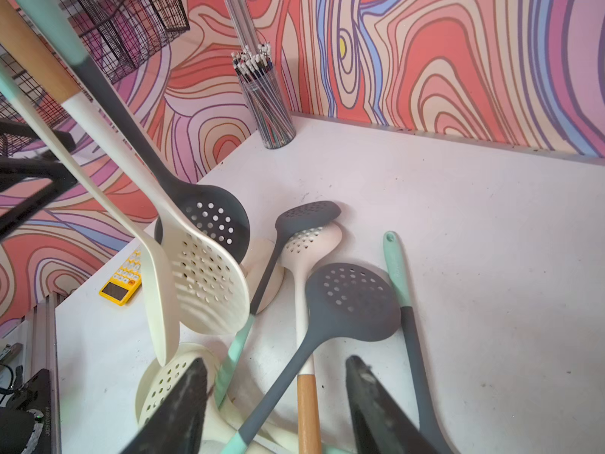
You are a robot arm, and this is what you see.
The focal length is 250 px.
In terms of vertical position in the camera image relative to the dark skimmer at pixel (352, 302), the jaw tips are further down.
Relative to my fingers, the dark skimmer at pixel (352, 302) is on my right.
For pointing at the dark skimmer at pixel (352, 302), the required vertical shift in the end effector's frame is down.
